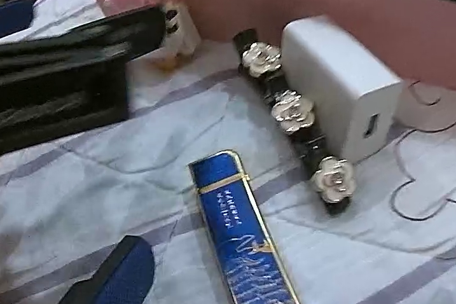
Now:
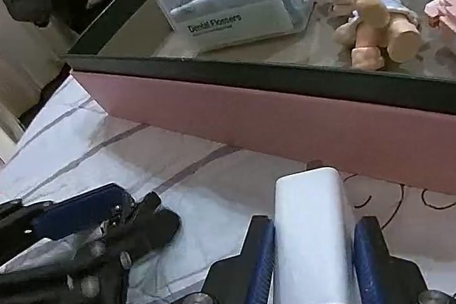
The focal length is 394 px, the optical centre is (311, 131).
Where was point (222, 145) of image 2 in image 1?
hidden
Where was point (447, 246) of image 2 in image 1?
out of view
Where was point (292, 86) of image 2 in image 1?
out of view
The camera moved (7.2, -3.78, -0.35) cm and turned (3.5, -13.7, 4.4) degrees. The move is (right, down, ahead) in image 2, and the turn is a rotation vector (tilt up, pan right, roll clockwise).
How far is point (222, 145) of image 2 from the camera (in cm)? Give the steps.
In image 1: hidden, so can't triangulate
Depth by eye ≈ 20.4 cm
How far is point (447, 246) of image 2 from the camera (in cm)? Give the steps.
In image 1: out of view, so can't triangulate
Depth by eye ≈ 13.2 cm
